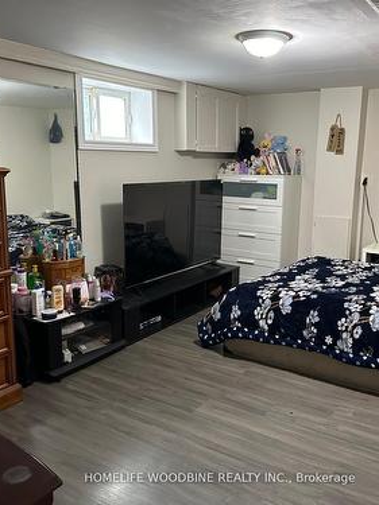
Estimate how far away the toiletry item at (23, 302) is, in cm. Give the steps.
Edges: (21, 286), (23, 314)
True size ≈ 18.1 cm
Size in the image = sqrt((23 - 21)^2 + (314 - 286)^2) = 28 px
Focal length ≈ 460 px
Depth = focal length * true size / size in the image = 460 * 18.1 / 28 = 297.4 cm
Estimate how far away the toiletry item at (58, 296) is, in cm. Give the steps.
Edges: (57, 284), (57, 311)
True size ≈ 18.4 cm
Size in the image = 311 - 284 = 27 px
Depth = focal length * true size / size in the image = 460 * 18.4 / 27 = 313.5 cm
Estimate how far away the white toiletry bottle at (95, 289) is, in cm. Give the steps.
Edges: (94, 277), (97, 301)
True size ≈ 18.9 cm
Size in the image = sqrt((97 - 94)^2 + (301 - 277)^2) = 24 px
Depth = focal length * true size / size in the image = 460 * 18.9 / 24 = 362.2 cm
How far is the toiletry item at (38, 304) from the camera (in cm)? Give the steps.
Edges: (37, 288), (38, 317)
True size ≈ 19.2 cm
Size in the image = sqrt((38 - 37)^2 + (317 - 288)^2) = 29 px
Depth = focal length * true size / size in the image = 460 * 19.2 / 29 = 304.6 cm
